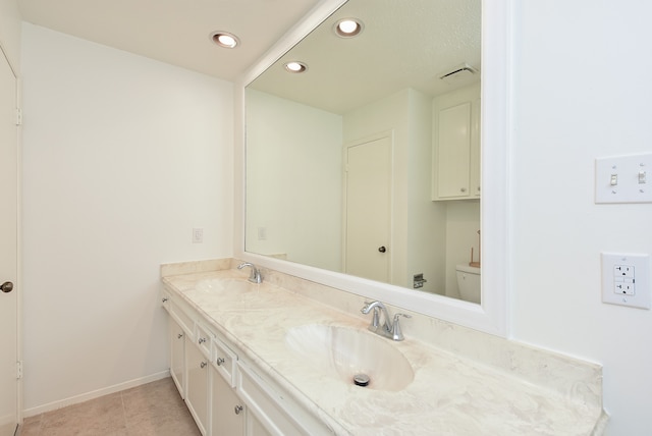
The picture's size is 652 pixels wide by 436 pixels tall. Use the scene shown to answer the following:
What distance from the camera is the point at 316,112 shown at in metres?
1.98

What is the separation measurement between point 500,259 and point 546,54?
570 mm

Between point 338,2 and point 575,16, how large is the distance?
1.07 metres

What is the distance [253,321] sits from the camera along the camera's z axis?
125 centimetres

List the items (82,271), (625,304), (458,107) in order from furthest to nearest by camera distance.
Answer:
(82,271), (458,107), (625,304)

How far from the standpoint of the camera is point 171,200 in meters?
2.18

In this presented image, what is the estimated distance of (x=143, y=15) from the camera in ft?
5.33

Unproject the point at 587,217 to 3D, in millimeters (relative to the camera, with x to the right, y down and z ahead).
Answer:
(650, -1, 718)

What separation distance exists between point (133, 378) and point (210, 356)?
47.6 inches

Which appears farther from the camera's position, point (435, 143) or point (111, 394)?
point (111, 394)

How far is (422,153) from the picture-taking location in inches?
50.7

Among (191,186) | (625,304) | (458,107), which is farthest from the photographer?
(191,186)

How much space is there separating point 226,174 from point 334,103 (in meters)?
1.13

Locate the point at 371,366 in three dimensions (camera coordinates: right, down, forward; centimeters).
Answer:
(17, 56, 109)

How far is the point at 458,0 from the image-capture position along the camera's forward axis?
3.45 ft

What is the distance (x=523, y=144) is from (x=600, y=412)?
2.26 feet

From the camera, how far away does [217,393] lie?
4.31 feet

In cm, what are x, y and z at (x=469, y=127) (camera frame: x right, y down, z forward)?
(52, -33, 105)

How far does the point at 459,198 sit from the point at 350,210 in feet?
2.44

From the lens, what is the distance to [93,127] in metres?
1.90

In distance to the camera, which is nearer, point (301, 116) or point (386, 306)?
point (386, 306)

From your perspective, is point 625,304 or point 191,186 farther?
point 191,186

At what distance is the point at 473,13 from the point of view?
0.97m
